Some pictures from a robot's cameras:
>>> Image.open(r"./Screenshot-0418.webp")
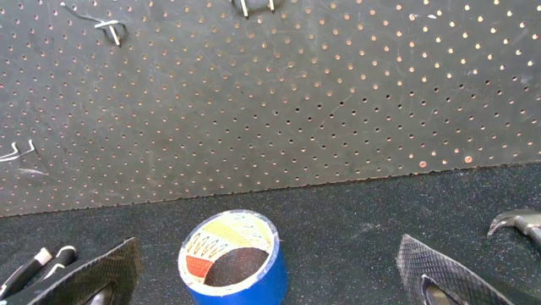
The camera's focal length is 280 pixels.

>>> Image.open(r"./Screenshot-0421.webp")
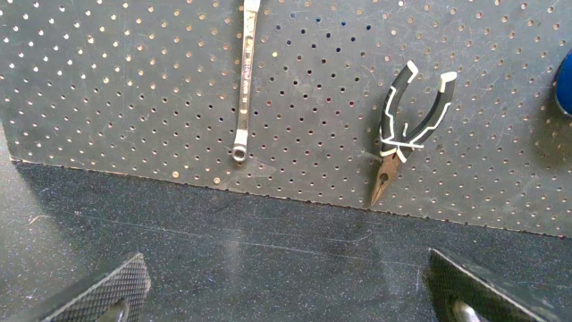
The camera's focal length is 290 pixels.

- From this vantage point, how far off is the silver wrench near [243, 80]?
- 30.8 centimeters
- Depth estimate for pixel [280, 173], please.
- 35.9 centimeters
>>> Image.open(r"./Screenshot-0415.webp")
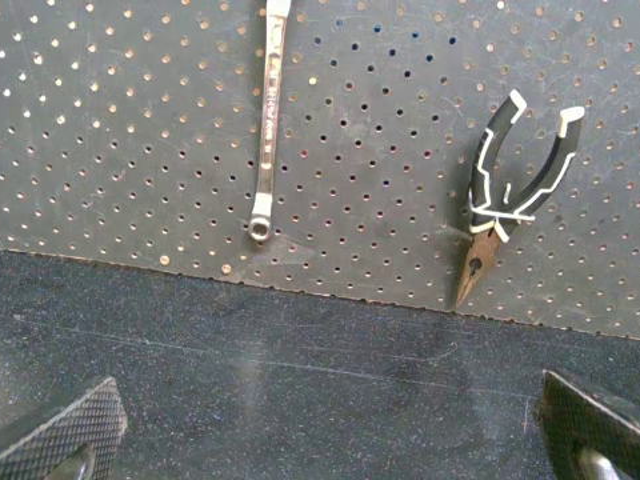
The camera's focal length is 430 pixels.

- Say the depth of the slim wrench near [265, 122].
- 30.8 centimeters
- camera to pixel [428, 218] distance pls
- 34.0 centimeters
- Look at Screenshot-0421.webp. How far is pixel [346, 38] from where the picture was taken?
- 29.5 centimeters
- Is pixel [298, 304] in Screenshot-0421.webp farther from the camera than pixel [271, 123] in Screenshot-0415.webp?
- no
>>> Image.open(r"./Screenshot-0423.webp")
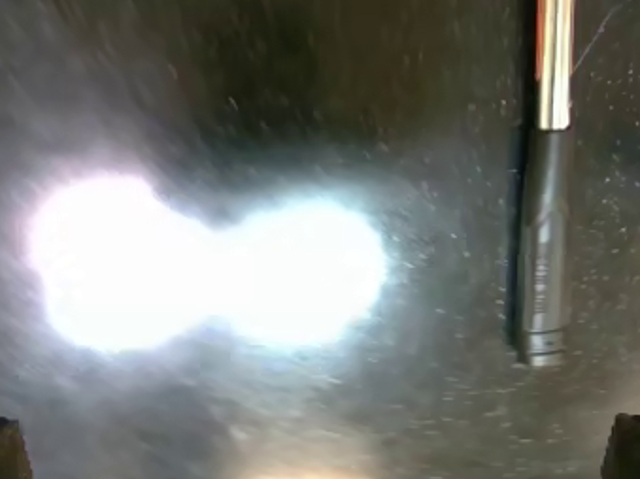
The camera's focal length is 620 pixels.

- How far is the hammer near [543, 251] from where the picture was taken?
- 19.9 centimeters
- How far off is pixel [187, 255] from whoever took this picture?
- 19.4 centimeters
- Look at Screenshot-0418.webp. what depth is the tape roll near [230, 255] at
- 29.2 centimeters
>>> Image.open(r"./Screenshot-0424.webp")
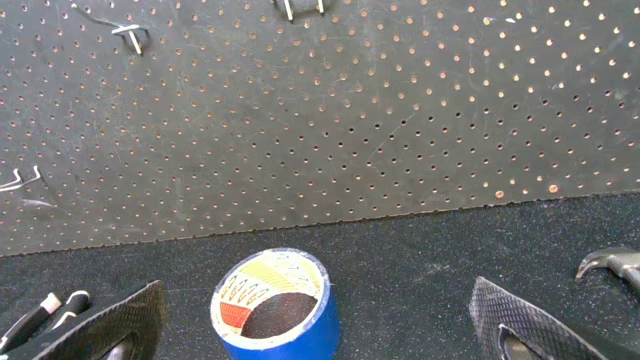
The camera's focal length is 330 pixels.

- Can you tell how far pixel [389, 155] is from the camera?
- 33.0 centimeters
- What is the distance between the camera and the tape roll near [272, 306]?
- 28.7 centimeters
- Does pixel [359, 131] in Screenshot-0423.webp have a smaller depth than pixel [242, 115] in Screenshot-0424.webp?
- yes
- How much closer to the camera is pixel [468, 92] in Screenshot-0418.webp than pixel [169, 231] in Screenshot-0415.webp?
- 6.0 centimeters
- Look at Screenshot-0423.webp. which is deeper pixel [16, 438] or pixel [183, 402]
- pixel [183, 402]
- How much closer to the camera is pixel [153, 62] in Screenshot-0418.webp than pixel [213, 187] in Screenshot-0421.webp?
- 4.9 centimeters
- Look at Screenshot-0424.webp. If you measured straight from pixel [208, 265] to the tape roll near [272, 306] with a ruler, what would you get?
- 10.3 centimeters
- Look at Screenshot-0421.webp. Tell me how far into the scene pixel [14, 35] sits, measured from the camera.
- 30.7 centimeters
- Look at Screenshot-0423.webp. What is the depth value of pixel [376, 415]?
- 21.6 centimeters
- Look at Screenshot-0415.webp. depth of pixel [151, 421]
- 24.9 centimeters
